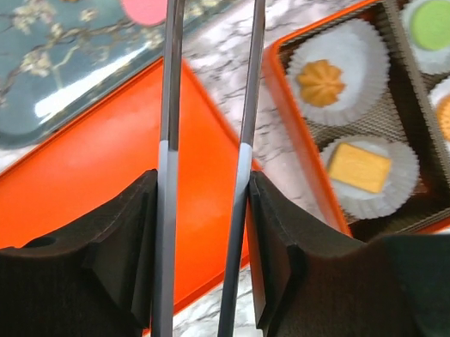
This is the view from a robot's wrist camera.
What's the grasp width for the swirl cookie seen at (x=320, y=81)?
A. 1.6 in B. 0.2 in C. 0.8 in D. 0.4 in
A.
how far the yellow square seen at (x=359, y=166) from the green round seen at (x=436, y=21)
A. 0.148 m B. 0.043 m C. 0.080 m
A.
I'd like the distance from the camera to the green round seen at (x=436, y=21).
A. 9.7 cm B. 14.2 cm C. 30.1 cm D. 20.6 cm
C.
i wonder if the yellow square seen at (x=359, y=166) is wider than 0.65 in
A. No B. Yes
B.
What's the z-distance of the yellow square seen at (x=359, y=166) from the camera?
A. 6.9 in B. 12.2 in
B.
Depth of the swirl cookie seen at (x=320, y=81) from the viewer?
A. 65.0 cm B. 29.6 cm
B.
